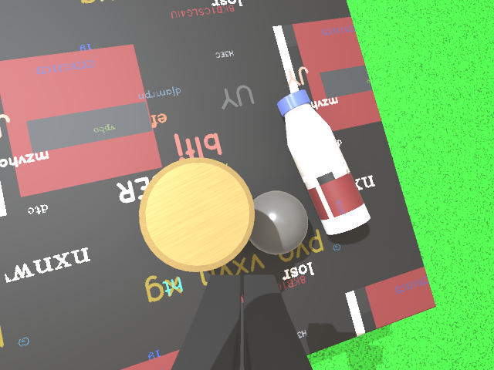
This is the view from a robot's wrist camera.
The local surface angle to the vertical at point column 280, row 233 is 69 degrees.
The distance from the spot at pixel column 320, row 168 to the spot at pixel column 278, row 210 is 6.1 cm.
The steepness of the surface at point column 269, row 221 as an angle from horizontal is 26 degrees.
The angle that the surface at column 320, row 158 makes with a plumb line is 69 degrees.
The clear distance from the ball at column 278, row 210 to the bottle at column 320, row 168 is 1.6 cm.
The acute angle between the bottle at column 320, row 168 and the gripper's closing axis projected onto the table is 66 degrees.
